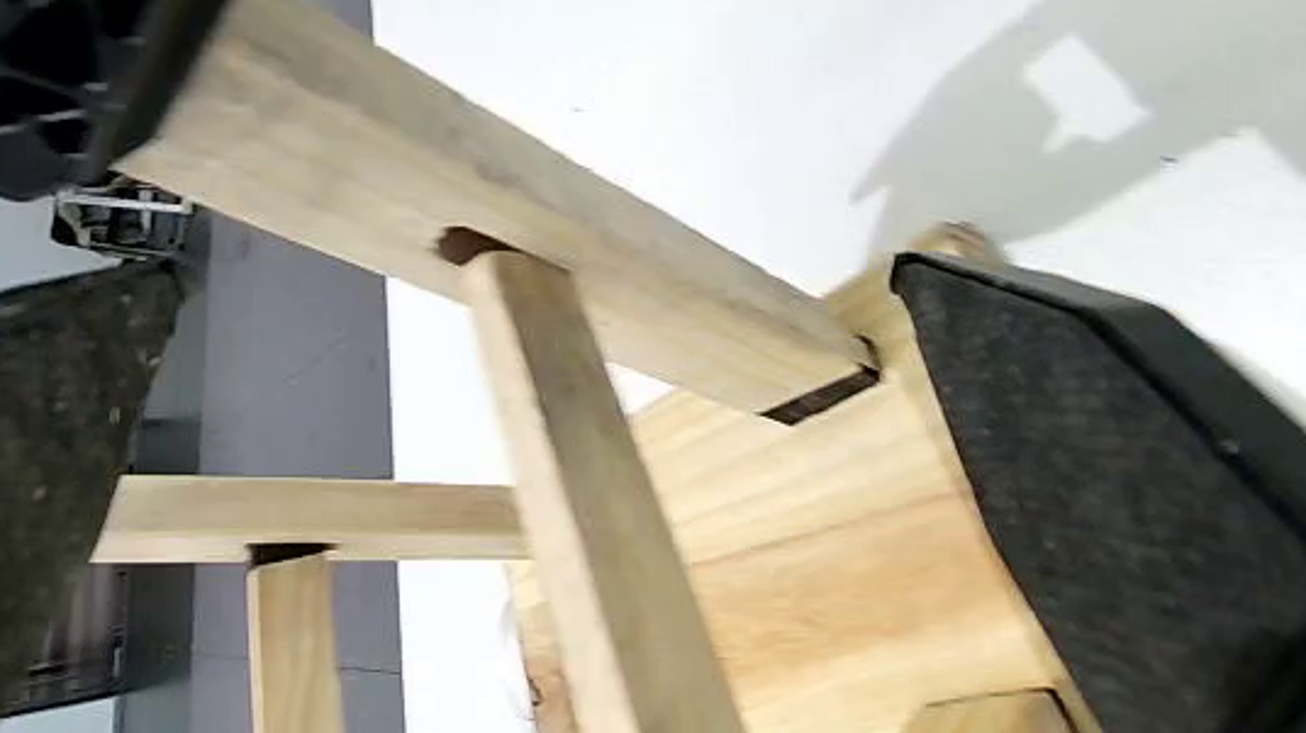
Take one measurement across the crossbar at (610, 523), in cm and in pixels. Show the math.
Actual size ≈ 2.3 cm
Edges: (531, 553), (661, 505)
Size in pixels = sqrt((661 - 531)^2 + (553 - 505)^2) = 139 px
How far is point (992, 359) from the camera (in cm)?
7.5
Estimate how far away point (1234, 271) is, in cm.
16.2
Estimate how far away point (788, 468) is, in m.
0.221
